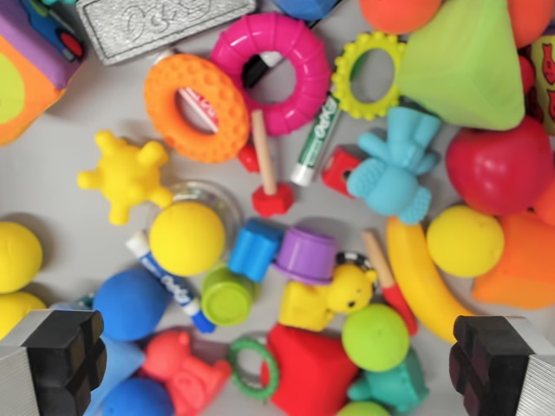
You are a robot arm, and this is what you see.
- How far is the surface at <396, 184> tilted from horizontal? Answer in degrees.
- 14 deg
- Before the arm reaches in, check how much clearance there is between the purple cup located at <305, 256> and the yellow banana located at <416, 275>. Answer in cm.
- 4.7 centimetres
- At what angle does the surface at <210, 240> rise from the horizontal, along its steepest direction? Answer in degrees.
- 47 deg
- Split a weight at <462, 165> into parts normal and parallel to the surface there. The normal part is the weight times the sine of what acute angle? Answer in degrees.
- 24 deg
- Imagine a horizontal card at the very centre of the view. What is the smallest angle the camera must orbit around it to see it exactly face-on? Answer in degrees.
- 19 deg
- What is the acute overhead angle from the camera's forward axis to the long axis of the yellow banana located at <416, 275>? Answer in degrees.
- 34 deg
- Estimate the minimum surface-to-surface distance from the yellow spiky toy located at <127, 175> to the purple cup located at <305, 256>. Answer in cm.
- 10.0 centimetres
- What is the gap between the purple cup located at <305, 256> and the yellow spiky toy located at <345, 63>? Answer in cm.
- 10.0 centimetres
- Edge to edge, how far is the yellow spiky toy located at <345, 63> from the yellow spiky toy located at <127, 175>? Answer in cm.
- 14.1 centimetres
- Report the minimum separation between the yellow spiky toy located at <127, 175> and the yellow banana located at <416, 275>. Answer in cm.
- 18.6 centimetres
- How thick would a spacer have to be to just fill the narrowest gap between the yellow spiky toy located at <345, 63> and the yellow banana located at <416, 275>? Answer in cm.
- 8.8 centimetres
